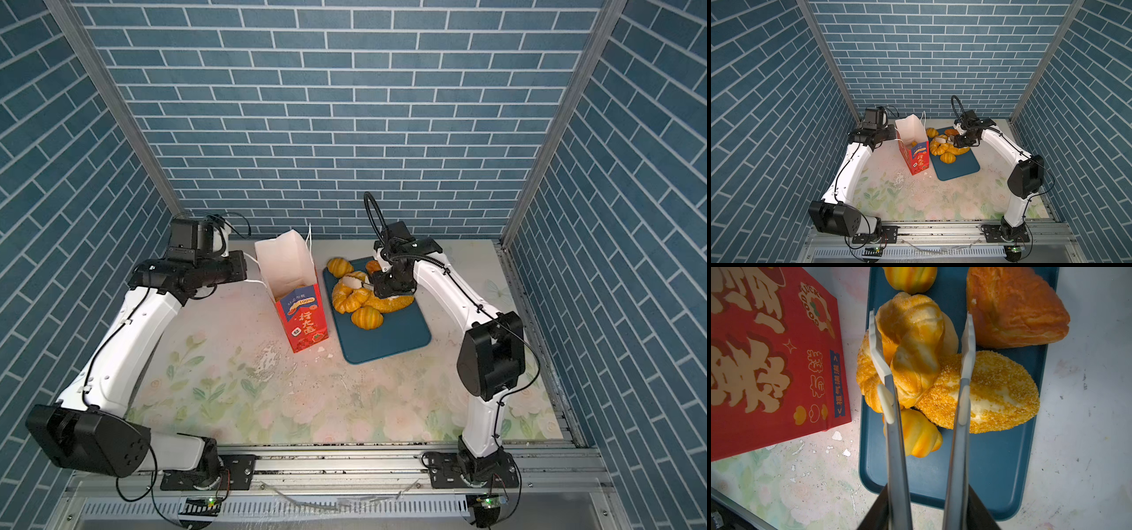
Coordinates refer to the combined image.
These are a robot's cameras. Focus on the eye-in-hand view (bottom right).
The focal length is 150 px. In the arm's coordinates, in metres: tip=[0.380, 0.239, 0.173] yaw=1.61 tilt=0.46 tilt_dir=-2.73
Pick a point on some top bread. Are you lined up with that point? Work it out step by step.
Top bread: pixel (913, 347)
Where the gripper would land: (923, 489)
Error right in the image: about -0.020 m
Error up in the image: about 0.103 m
Image right, in the arm's axes = (cos(yaw), sin(yaw)) = (cos(1.61), sin(1.61)) = (-0.039, 0.999)
Image up, in the arm's axes = (-sin(yaw), cos(yaw)) = (-0.999, -0.039)
Move = error right * image right + error up * image up = -0.020 * (-0.039, 0.999) + 0.103 * (-0.999, -0.039) = (-0.102, -0.024) m
New position = tip + move = (0.380, 0.239) + (-0.102, -0.024) = (0.278, 0.215) m
Distance to move = sqrt((-0.102)^2 + (-0.024)^2) = 0.105 m
Lined up (within 0.02 m)? 0.105 >= 0.02, so no
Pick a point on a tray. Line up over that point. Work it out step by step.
Tray: pixel (984, 460)
Where the gripper would land: (923, 489)
Error right in the image: about 0.071 m
Error up in the image: about -0.038 m (as if seen from straight overhead; perspective puts the point's pixel above the landing spot)
Image right, in the arm's axes = (cos(yaw), sin(yaw)) = (cos(1.61), sin(1.61)) = (-0.039, 0.999)
Image up, in the arm's axes = (-sin(yaw), cos(yaw)) = (-0.999, -0.039)
Move = error right * image right + error up * image up = 0.071 * (-0.039, 0.999) + (-0.038) * (-0.999, -0.039) = (0.035, 0.072) m
New position = tip + move = (0.380, 0.239) + (0.035, 0.072) = (0.415, 0.311) m
Distance to move = sqrt(0.035^2 + 0.072^2) = 0.080 m
Already lined up (within 0.02 m)? 0.080 >= 0.02, so no
